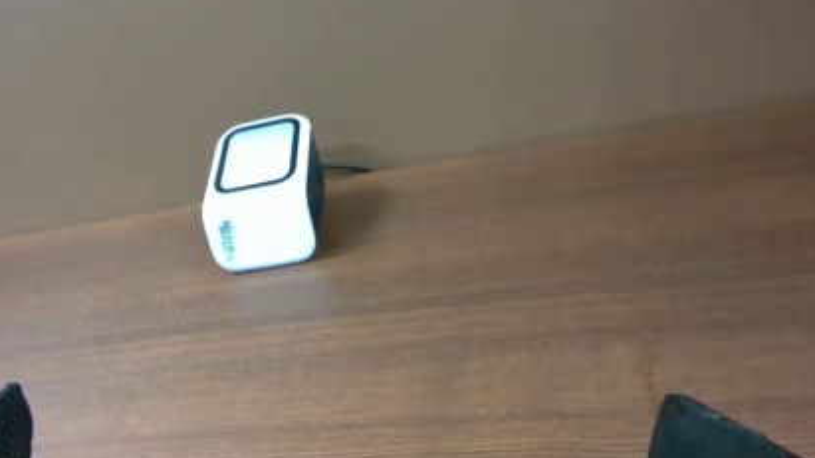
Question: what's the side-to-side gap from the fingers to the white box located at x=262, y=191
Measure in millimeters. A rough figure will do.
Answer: left 65

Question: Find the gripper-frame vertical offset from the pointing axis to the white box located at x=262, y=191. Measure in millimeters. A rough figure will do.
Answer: down 142

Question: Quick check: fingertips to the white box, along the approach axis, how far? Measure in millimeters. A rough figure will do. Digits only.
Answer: 389

